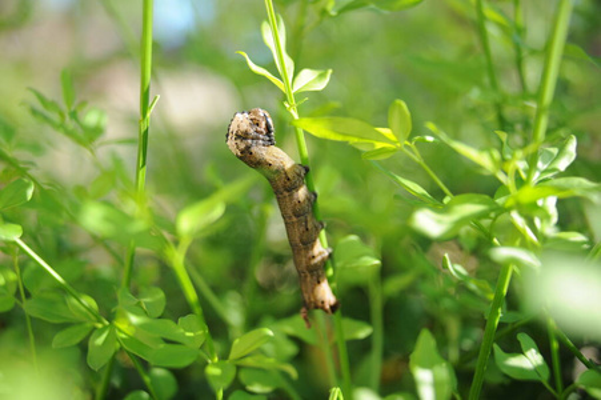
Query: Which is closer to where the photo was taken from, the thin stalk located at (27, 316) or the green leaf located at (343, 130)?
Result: green leaf
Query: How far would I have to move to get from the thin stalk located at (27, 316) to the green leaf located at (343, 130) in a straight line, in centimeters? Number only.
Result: 9.0
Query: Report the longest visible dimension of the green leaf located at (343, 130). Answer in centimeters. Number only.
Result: 2.2
